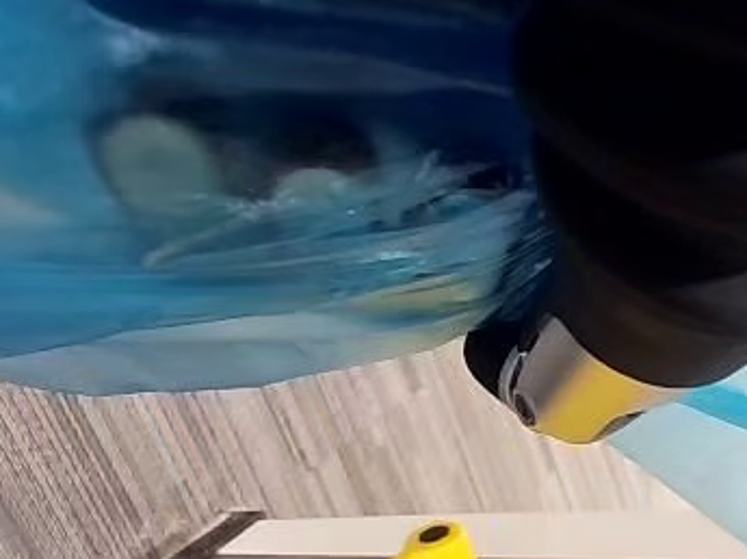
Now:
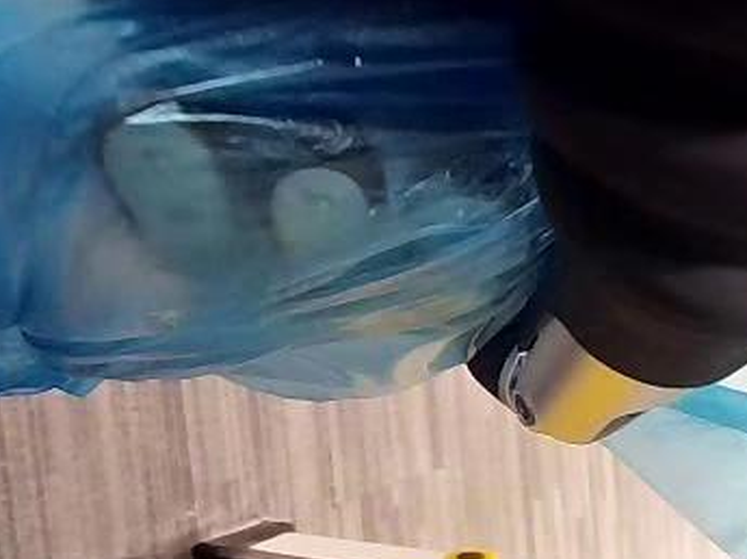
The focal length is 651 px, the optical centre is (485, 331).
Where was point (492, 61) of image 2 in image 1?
moved
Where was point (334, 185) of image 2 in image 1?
moved
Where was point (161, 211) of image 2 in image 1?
moved
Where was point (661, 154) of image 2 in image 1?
on the gripper
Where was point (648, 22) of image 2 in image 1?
on the gripper
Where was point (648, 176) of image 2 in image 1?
on the gripper
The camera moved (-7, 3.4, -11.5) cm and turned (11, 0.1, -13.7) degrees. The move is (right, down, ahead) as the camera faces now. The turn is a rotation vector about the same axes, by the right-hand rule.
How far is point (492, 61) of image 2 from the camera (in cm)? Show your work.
Same point in image 1: it moved, so can't triangulate
Depth ≈ 9.1 cm
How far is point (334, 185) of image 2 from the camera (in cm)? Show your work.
Same point in image 1: it moved, so can't triangulate
Depth ≈ 10.3 cm
